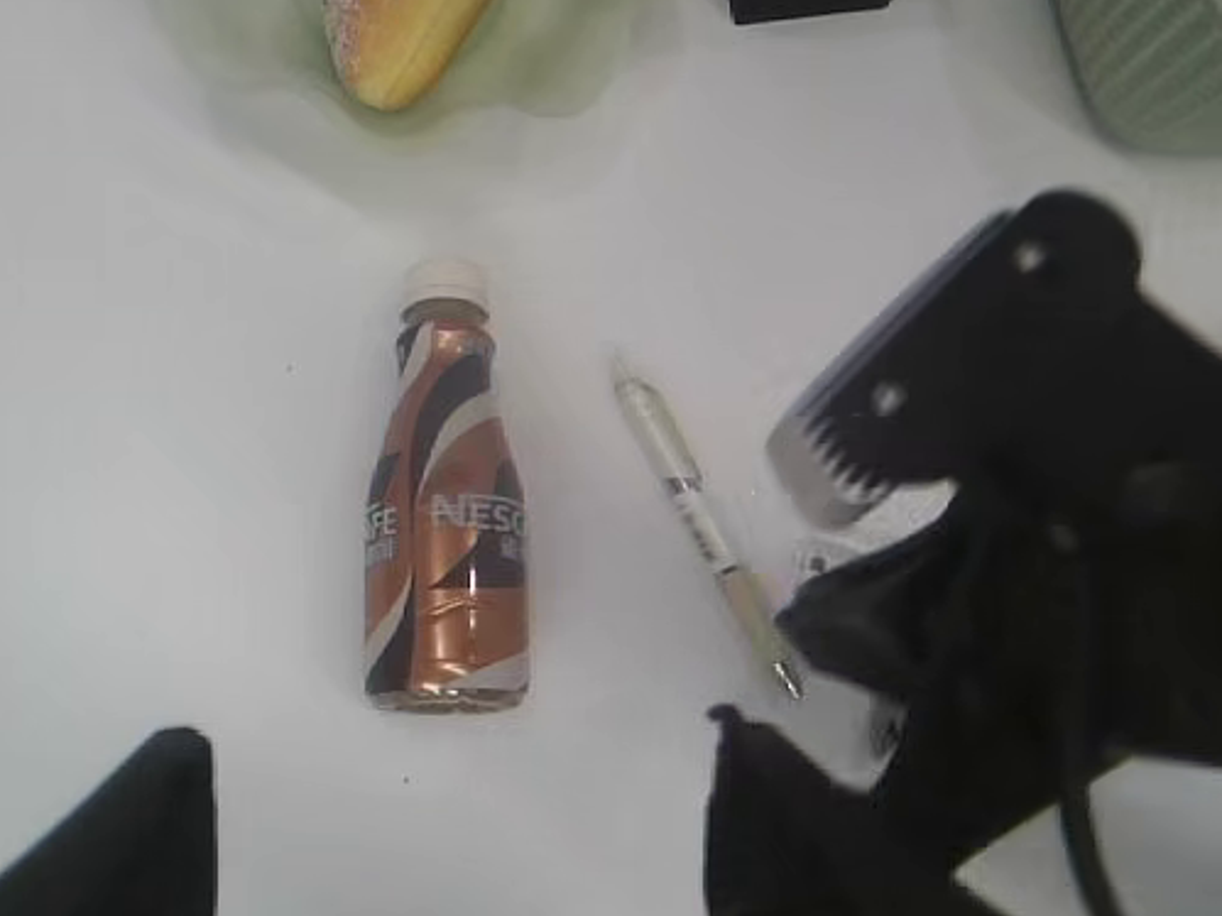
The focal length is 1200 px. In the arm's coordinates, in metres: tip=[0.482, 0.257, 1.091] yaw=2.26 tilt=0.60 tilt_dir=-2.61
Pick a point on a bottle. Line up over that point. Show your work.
Bottle: pixel (446, 645)
Where the gripper would land: (351, 776)
Error right in the image ≈ 0.028 m
Error up in the image ≈ 0.042 m
Image right, in the arm's axes = (cos(yaw), sin(yaw)) = (cos(2.26), sin(2.26)) = (-0.636, 0.772)
Image up, in the arm's axes = (-sin(yaw), cos(yaw)) = (-0.772, -0.636)
Move = error right × image right + error up × image up = 0.028 × (-0.636, 0.772) + 0.042 × (-0.772, -0.636) = (-0.050, -0.005) m
Goal = tip + move = (0.482, 0.257) + (-0.050, -0.005) = (0.432, 0.252) m
Distance to move = √((-0.050)² + (-0.005)²) = 0.050 m
Lined up before moving (within 0.02 m)? 0.050 ≥ 0.02, so no
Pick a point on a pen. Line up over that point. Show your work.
Pen: pixel (652, 424)
Where the gripper would land: (351, 776)
Error right in the image ≈ 0.113 m
Error up in the image ≈ 0.135 m
Image right, in the arm's axes = (cos(yaw), sin(yaw)) = (cos(2.26), sin(2.26)) = (-0.636, 0.772)
Image up, in the arm's axes = (-sin(yaw), cos(yaw)) = (-0.772, -0.636)
Move = error right × image right + error up × image up = 0.113 × (-0.636, 0.772) + 0.135 × (-0.772, -0.636) = (-0.176, 0.001) m
Goal = tip + move = (0.482, 0.257) + (-0.176, 0.001) = (0.306, 0.258) m
Distance to move = √((-0.176)² + 0.001²) = 0.176 m
Lined up before moving (within 0.02 m)? 0.176 ≥ 0.02, so no
